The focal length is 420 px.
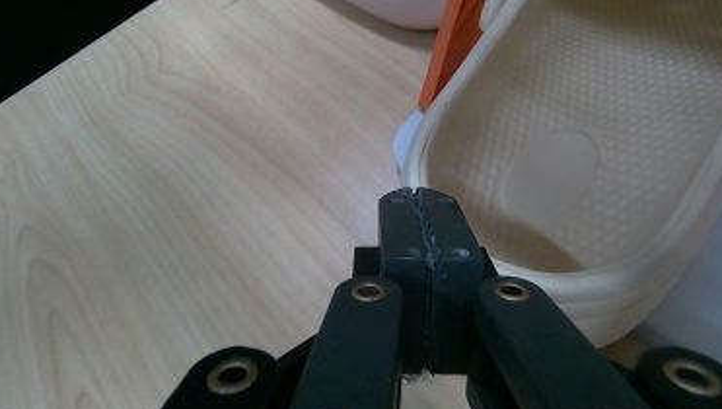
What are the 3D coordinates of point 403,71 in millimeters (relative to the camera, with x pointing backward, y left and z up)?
(-231, -24, 73)

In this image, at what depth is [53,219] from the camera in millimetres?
243

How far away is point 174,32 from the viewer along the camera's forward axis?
1.039 feet

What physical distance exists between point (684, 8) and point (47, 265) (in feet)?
0.998

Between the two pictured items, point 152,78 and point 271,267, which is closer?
point 271,267

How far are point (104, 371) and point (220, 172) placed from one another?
0.104 metres

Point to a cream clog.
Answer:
[571, 145]

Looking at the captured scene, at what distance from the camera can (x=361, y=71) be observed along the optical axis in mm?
240

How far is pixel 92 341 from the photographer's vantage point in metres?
0.193

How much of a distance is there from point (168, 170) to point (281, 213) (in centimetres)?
8.1

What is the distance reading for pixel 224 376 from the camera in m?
0.056

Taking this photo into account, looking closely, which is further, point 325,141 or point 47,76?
point 47,76

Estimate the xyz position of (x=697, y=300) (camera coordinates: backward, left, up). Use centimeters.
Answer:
(-12.7, -10.6, -3.0)

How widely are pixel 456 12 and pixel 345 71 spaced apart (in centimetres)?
8.8

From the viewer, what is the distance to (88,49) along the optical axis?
0.336 metres

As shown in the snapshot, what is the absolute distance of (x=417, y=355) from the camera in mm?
78

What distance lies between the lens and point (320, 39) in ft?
0.869

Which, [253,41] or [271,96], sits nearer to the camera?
[271,96]
